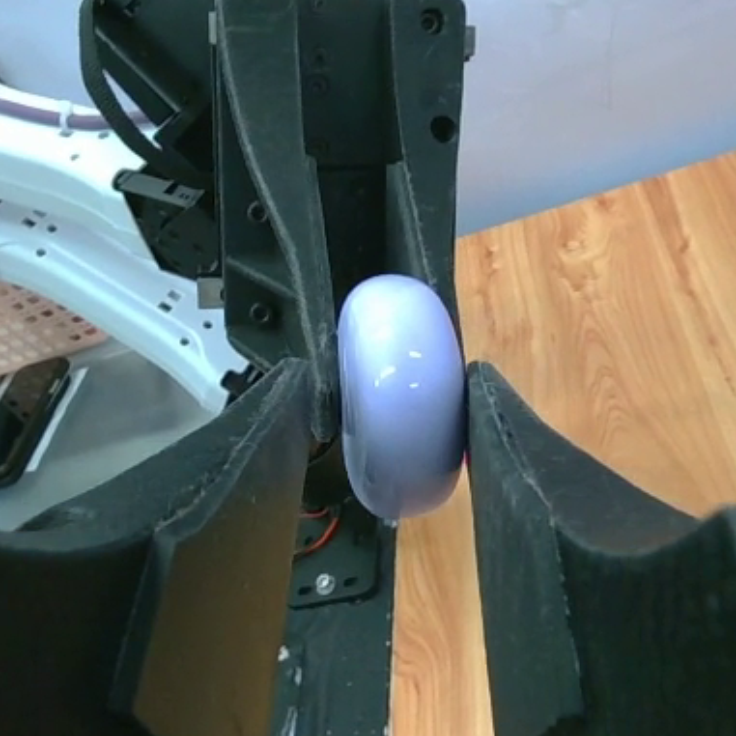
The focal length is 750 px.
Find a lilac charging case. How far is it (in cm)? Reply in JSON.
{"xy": [400, 362], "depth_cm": 13.5}
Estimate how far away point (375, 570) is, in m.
0.51
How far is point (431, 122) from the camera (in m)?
0.20
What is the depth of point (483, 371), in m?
0.14
